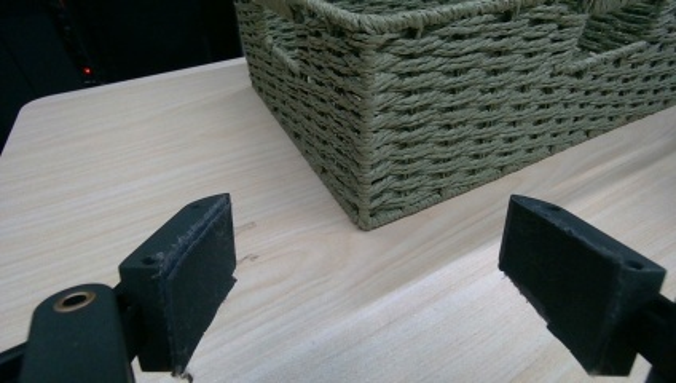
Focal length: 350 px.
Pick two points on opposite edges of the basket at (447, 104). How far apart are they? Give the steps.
Actual span: about 33.1 cm
Edge pixels: (273, 114), (646, 114)
Span in the image = 646 - 273 = 373 px
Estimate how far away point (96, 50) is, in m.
0.932
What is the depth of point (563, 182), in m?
0.249
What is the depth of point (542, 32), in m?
0.197
